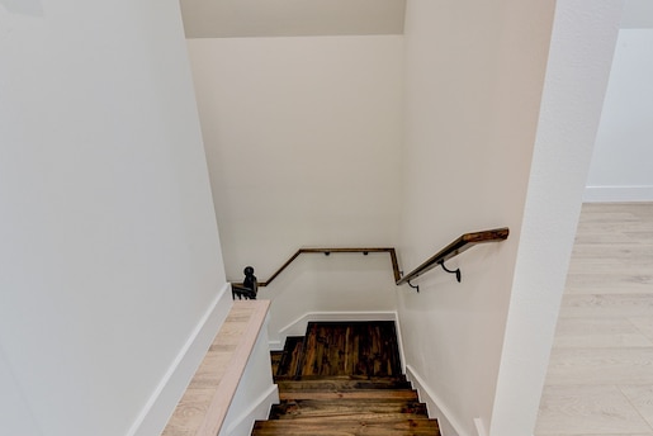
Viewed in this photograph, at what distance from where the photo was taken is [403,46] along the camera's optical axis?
276 centimetres

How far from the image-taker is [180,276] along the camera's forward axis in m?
1.43

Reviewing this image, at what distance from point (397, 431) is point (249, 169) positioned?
250 centimetres

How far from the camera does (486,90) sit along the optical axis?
98cm

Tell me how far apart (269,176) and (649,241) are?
10.3 feet

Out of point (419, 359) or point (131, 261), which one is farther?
point (419, 359)

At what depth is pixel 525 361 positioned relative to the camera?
93cm

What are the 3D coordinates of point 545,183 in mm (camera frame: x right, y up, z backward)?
(500, 79, -748)

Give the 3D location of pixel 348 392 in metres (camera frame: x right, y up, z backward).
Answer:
(0.16, -1.20, -2.43)

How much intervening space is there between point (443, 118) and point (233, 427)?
1616mm

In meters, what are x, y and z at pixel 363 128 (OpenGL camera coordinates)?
(0.34, 0.81, -3.10)

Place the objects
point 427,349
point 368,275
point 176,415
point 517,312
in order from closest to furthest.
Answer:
1. point 517,312
2. point 176,415
3. point 427,349
4. point 368,275

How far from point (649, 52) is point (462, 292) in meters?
3.09

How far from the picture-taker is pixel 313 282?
12.7 feet

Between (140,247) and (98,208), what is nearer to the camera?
(98,208)

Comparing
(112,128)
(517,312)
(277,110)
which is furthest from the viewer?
(277,110)

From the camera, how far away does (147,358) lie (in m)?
1.20

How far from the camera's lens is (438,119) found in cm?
163

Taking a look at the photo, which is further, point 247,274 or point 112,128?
point 247,274

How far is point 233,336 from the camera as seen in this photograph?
1740 mm

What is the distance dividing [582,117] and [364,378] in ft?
8.53

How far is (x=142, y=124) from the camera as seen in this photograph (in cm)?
120

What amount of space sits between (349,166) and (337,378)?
5.99 feet
